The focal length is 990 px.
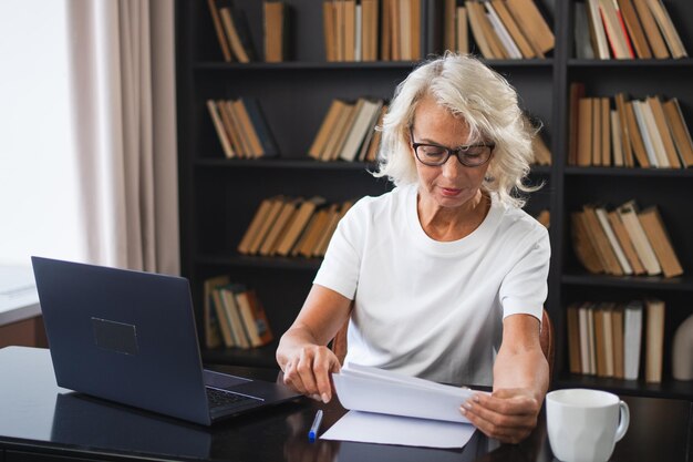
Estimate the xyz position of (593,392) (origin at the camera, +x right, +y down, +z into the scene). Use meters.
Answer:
(0.37, 0.24, 1.47)

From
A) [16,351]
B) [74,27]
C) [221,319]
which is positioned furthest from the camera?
[221,319]

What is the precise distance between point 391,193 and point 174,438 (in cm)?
94

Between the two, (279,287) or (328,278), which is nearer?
(328,278)

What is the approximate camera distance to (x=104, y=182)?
129 inches

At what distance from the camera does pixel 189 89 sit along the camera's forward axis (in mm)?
3756

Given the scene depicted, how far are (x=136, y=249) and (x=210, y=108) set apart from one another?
68cm

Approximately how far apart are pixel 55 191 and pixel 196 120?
0.75 metres

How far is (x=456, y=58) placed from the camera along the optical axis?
2.11m

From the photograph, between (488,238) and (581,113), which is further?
(581,113)

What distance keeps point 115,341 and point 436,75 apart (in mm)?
869

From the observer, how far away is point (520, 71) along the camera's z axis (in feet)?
12.1

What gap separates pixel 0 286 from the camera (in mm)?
3078

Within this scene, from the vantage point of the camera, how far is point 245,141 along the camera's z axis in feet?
12.5

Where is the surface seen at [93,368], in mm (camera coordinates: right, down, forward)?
(-430, 233, 1673)

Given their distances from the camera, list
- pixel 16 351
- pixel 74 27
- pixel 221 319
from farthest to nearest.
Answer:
pixel 221 319
pixel 74 27
pixel 16 351

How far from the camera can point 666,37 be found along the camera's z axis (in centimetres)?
332

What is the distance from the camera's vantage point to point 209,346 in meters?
3.91

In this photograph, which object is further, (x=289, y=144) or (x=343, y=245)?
(x=289, y=144)

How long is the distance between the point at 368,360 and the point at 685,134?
1788 millimetres

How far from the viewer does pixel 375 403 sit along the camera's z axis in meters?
1.58

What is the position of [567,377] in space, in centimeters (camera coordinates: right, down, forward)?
(79, 52, 354)

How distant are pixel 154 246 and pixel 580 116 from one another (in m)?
1.60
